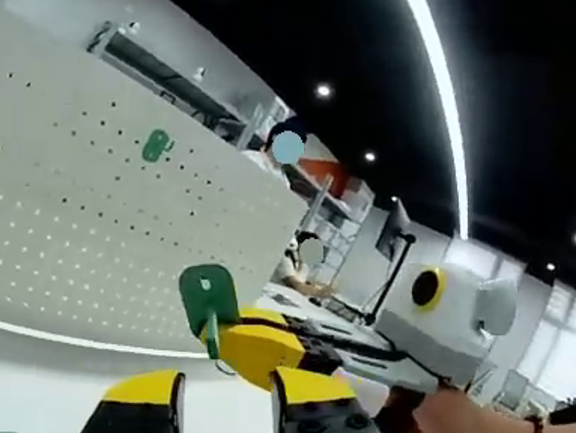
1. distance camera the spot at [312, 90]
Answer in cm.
387.1 centimeters from the camera.
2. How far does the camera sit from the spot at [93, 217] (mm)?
Estimated at 339 millimeters.
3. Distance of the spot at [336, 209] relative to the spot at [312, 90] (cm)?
It comes to 177.7 centimeters.
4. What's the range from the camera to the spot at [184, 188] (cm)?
42.4 centimeters from the camera.
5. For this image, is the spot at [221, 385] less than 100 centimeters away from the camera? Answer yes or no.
yes
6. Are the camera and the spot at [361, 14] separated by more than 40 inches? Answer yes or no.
yes
